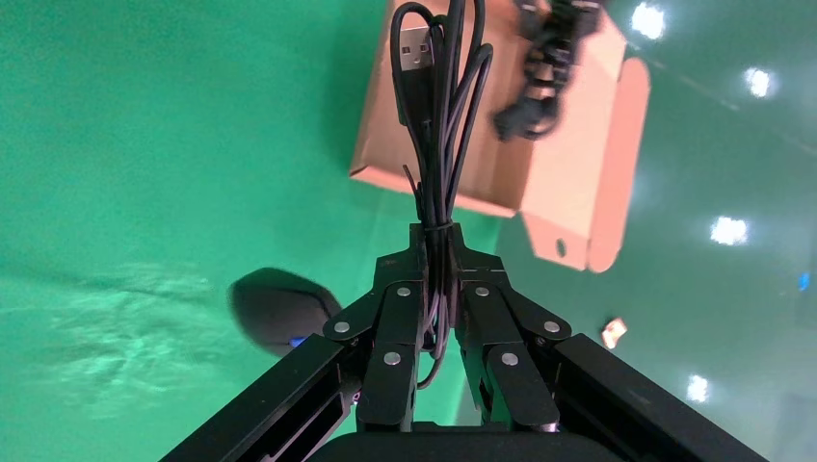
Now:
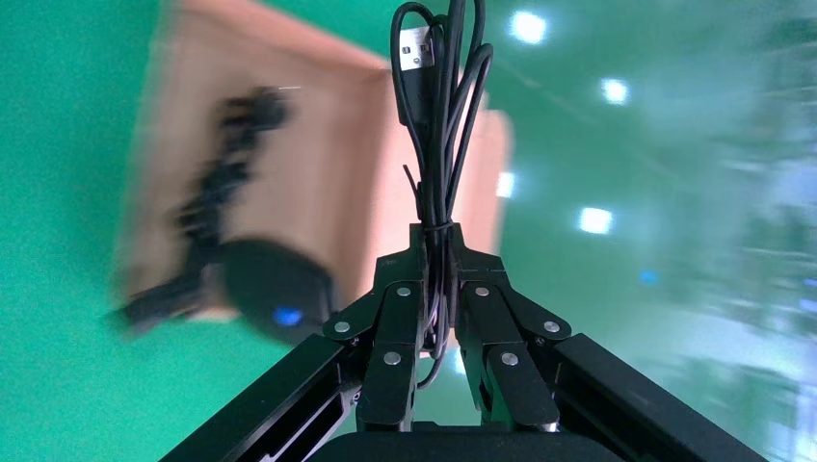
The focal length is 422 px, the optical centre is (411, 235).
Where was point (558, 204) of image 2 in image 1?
[693, 182]
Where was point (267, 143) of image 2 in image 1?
hidden
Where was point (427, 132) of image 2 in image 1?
on the gripper
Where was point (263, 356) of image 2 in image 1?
hidden
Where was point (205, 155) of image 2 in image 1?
hidden
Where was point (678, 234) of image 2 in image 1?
out of view
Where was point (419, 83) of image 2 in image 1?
on the gripper
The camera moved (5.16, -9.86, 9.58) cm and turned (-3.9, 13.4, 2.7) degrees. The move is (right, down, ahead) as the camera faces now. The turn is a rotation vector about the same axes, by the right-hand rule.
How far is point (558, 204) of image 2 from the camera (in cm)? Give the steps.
In image 1: (693, 182)
Lens distortion: small
Corrected for the turn = (693, 182) rotated by (3.9, -13.4, -2.7) degrees = (567, 150)
Parallax in y = 150 - 204 = -54 px
Pixels from centre = 150 - 235 = -85 px
Depth = (focal length * move down - pixels from centre * move ahead) / parallax = (422 * (-9.86) - (-85) * 9.58) / (-54) = (-4160.92 - (-814.3)) / (-54) = -3346.62 / (-54) = 62.0 cm
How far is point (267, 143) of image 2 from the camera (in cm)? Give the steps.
In image 1: hidden, so can't triangulate
Estimated depth ≈ 35.1 cm
